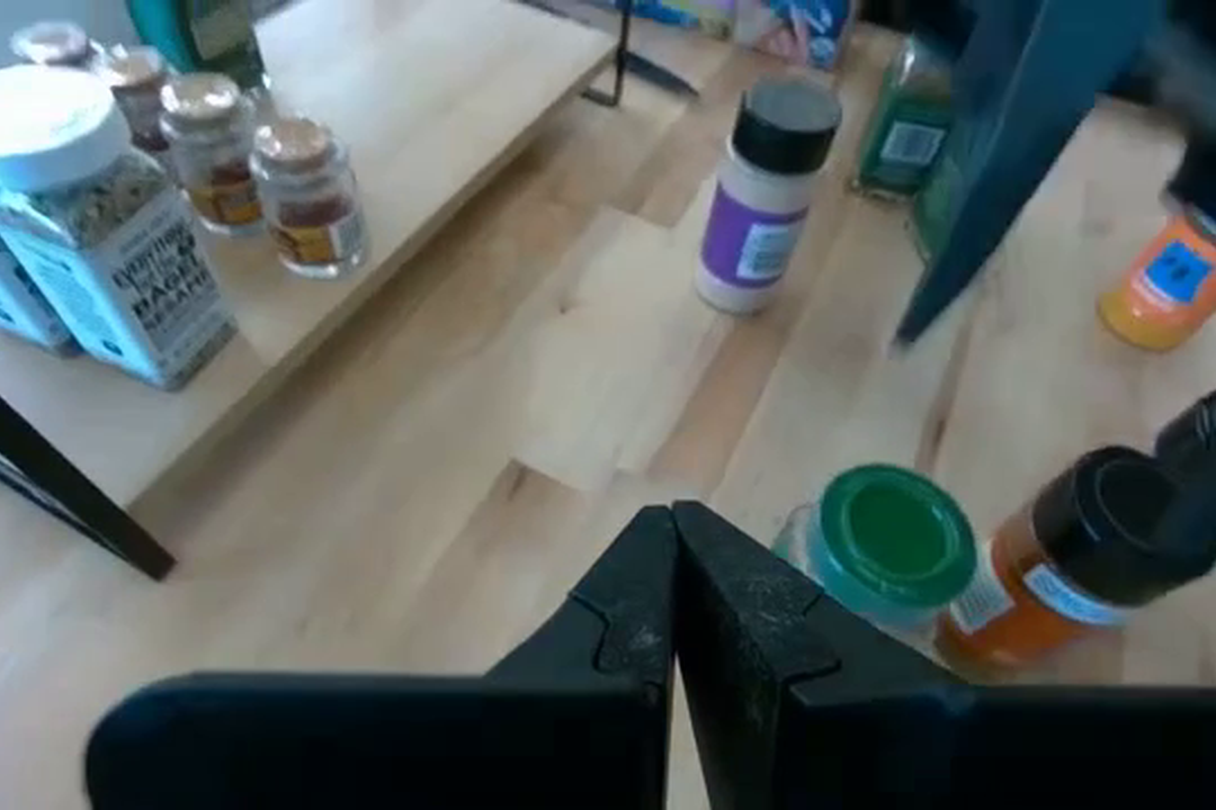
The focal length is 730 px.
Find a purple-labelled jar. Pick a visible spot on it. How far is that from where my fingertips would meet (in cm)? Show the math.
Where the fingertips would meet: pixel (662, 538), depth ≈ 11.0 cm
Purple-labelled jar: pixel (787, 122), depth ≈ 31.0 cm
Forward = object depth − fingertip depth = 31.0 − 11.0 = 20.0 cm
Right of the fingertips ≈ 7.2 cm
Down from the fingertips ≈ -14.2 cm
Total distance = √(forward² + right² + down²) = √(20.0² + 7.2² + (-14.2)²) = 25.6 cm
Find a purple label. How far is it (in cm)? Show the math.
Pixel: (748, 248)
Edge pixels: (707, 231), (792, 254)
Size in pixels = √((792 − 707)² + (254 − 231)²) = 88 px
Real size ≈ 4.4 cm
Distance = focal length × real size ÷ size in pixels = 730 × 4.4 ÷ 88 = 36.5 cm
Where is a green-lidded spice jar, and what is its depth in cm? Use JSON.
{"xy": [877, 541], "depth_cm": 20.1}
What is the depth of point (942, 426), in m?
0.362
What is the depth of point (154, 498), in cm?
26.6
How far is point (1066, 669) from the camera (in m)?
0.294
